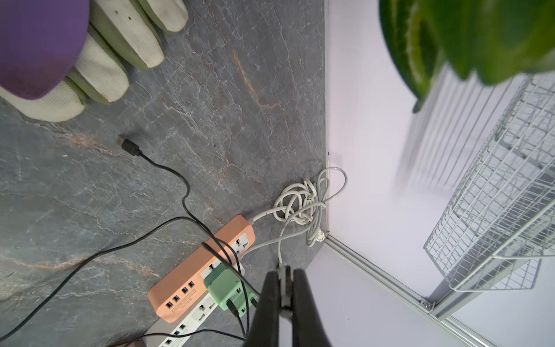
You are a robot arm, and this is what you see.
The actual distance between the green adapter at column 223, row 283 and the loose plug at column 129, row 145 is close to 0.206 m.
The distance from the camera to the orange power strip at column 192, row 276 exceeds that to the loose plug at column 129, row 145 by 0.082 m.
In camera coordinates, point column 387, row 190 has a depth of 0.506 m.
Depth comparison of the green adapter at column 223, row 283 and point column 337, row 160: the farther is point column 337, row 160.
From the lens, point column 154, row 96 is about 0.189 m away.
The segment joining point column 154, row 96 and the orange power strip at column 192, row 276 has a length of 0.218 m.
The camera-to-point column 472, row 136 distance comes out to 0.333 m.
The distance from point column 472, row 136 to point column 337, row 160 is 0.283 m.
